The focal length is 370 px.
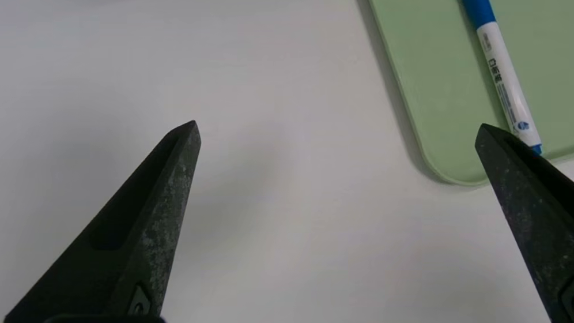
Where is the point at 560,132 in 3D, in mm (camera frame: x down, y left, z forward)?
(-22, -211, 271)

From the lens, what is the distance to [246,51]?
11.89 inches

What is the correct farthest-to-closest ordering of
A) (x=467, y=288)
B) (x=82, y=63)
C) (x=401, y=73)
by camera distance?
(x=82, y=63) > (x=401, y=73) > (x=467, y=288)

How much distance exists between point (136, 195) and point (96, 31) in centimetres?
28.0

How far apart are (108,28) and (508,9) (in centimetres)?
33.2

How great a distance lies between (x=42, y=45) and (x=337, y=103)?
0.249 metres

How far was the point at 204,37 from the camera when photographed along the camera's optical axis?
307 mm

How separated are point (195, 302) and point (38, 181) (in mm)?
153

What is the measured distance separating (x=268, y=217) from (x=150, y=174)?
0.188 m

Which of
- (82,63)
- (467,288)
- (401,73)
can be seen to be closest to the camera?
(467,288)

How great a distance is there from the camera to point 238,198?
0.284 meters

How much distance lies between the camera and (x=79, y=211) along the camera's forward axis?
0.956 feet

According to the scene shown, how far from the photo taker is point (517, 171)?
0.095 meters

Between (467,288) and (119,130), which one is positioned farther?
(119,130)

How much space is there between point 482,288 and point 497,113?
13.1cm

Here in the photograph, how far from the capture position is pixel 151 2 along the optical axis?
1.035 feet

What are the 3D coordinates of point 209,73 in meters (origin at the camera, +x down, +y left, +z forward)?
(-0.071, 0.062, 0.301)

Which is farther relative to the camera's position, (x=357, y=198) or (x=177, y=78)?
(x=177, y=78)

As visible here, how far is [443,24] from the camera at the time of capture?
29.0 centimetres

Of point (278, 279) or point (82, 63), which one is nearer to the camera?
point (278, 279)

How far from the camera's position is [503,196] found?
0.104 metres

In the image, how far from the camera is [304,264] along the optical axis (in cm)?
27.3

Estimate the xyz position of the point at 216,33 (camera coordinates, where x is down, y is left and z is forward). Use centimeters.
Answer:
(-10.5, 5.7, 30.6)
